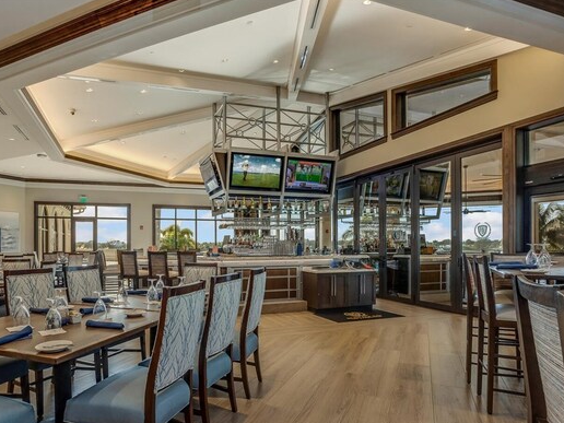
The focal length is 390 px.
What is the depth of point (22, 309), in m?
2.56
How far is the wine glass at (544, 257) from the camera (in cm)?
360.5
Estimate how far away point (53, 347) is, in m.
1.99
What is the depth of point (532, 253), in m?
3.70
